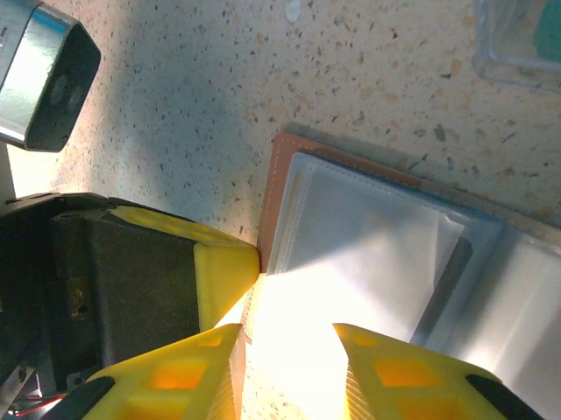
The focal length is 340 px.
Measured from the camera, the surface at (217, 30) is 0.15 m away.
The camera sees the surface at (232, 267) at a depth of 0.13 m.
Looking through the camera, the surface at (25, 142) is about 0.10 m away.
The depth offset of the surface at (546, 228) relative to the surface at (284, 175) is -0.05 m.
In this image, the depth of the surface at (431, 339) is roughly 0.10 m.
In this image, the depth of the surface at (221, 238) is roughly 0.14 m.
